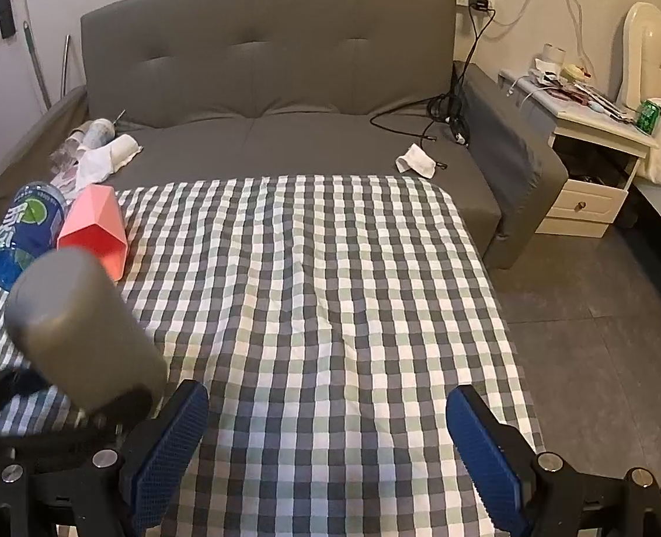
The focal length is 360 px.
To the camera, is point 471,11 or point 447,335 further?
point 471,11

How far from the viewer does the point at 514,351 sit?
0.234 meters

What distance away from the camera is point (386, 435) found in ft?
0.632

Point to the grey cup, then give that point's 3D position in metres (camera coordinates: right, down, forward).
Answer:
(81, 330), at (-0.117, 0.027, 0.138)

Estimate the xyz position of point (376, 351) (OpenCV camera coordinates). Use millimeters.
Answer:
(31, 55, 234)

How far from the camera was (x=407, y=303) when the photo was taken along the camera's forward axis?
262mm

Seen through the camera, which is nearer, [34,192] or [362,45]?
[34,192]

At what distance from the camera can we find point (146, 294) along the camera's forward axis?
0.265m

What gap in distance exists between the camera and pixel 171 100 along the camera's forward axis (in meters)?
0.942

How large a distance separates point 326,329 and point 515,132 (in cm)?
68.7

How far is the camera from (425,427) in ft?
0.644

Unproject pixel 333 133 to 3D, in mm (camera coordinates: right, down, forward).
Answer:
(7, -348, 887)

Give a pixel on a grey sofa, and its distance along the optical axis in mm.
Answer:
[271, 90], 950 mm

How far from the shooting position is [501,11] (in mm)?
861

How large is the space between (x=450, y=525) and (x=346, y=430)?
85 mm

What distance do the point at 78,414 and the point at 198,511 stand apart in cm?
11.3

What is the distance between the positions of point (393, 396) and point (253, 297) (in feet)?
0.400

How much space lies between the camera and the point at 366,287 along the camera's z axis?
272mm

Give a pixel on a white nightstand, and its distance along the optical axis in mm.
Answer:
(592,154), 1068 mm

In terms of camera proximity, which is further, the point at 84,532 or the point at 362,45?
the point at 362,45
